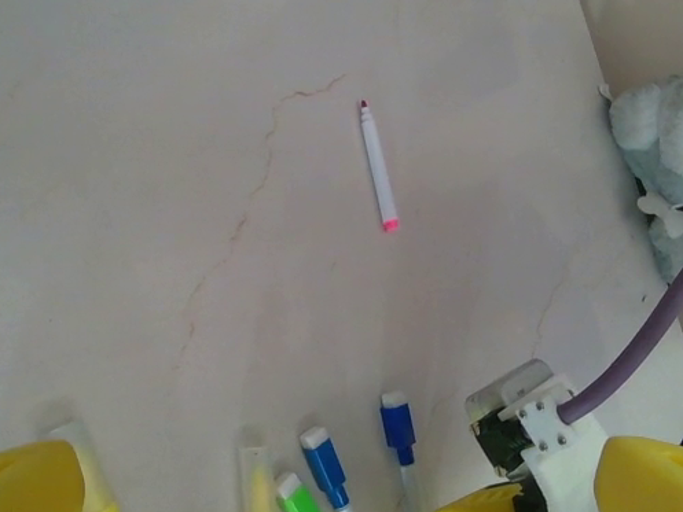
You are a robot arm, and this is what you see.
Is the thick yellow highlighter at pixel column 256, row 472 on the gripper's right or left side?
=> Left, as far as I can tell.
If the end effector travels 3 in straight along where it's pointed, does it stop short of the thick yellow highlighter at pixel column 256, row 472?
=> Yes
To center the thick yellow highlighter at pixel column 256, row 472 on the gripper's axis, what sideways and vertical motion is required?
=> Move the gripper 1.4 in left and 4.8 in down.
